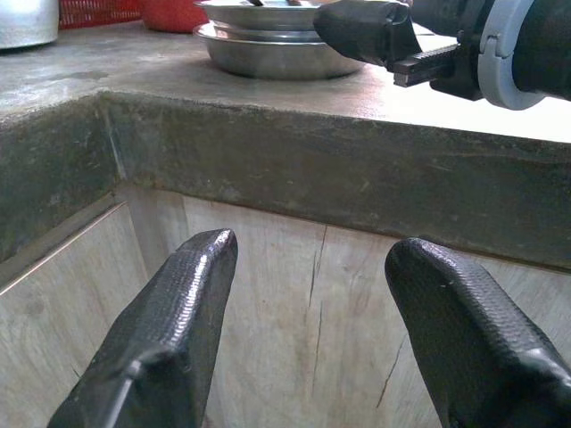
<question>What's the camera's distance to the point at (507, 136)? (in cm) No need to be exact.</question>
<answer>19</answer>
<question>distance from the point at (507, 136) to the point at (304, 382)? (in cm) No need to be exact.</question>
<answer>35</answer>
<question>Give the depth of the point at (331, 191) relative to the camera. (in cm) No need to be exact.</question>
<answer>24</answer>
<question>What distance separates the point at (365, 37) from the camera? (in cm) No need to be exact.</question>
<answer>20</answer>
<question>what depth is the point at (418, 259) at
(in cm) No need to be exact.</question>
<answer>9</answer>
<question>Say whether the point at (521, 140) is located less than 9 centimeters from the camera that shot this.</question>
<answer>no</answer>
